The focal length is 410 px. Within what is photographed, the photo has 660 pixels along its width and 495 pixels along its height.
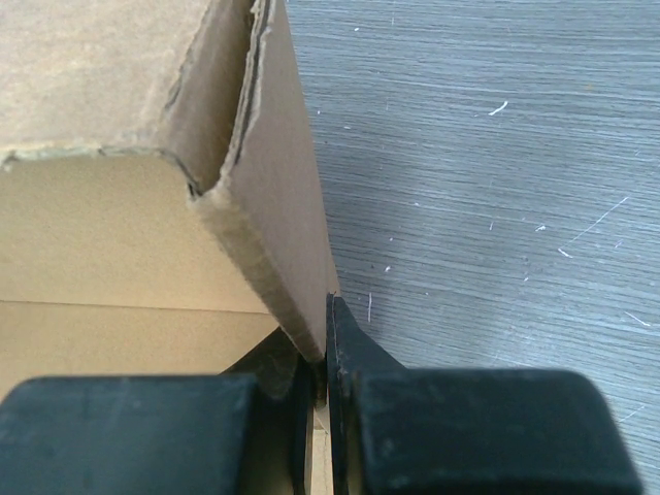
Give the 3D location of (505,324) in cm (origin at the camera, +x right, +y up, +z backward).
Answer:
(10.0, -4.0, -22.1)

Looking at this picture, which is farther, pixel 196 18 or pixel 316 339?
pixel 316 339

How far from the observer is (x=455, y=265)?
0.230 metres

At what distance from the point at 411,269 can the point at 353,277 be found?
35 millimetres

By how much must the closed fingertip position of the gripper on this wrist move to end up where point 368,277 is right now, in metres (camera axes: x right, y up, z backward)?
(0.028, 0.003, -0.091)

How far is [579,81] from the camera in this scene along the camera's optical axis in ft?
0.730

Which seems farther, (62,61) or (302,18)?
(302,18)

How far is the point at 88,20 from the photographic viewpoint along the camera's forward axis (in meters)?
0.077

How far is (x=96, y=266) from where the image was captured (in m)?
0.196

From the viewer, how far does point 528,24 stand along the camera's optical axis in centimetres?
23.1

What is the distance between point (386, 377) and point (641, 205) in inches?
9.46

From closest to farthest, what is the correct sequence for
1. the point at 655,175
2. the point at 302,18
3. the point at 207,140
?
the point at 207,140, the point at 655,175, the point at 302,18

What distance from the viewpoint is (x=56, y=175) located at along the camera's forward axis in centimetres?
14.4

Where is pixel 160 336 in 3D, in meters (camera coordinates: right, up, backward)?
(-0.094, -0.048, -0.232)

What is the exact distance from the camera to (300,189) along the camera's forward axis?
104 mm

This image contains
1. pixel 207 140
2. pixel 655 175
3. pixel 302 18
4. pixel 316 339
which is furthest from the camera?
pixel 302 18

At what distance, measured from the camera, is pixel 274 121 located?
8.2 cm

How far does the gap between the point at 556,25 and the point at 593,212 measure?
4.30 inches

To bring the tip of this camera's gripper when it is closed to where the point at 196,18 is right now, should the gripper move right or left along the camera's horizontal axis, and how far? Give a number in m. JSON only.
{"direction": "left", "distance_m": 0.020}

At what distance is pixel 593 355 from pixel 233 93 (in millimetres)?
225

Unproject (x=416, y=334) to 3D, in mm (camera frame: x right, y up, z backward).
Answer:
(52, -47, -232)

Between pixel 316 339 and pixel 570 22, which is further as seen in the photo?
pixel 570 22

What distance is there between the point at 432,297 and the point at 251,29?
18.2 cm

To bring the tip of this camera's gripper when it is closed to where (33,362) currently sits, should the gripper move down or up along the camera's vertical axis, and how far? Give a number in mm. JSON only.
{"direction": "down", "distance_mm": 47}

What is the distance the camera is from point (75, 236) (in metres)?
0.176

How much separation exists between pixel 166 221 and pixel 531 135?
0.650ft

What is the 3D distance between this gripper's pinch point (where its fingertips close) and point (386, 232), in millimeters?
103
